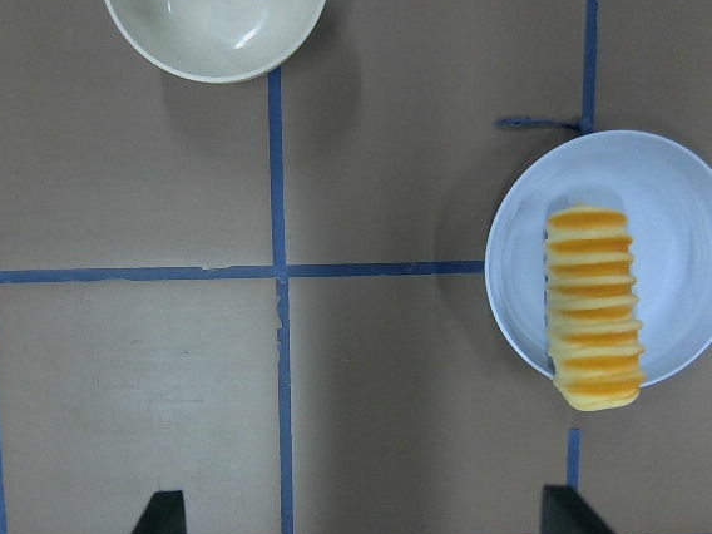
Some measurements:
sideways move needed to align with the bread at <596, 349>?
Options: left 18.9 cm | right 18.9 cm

right 18.9 cm

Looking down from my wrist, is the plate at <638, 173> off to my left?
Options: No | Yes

No

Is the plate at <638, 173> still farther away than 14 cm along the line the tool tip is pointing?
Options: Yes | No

Yes

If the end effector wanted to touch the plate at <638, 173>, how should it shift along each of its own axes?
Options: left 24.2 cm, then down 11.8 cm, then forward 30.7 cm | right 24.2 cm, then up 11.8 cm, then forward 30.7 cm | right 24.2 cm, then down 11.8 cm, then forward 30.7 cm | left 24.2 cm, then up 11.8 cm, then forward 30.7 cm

right 24.2 cm, then up 11.8 cm, then forward 30.7 cm

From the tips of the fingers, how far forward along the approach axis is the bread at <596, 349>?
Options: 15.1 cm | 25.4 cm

25.4 cm

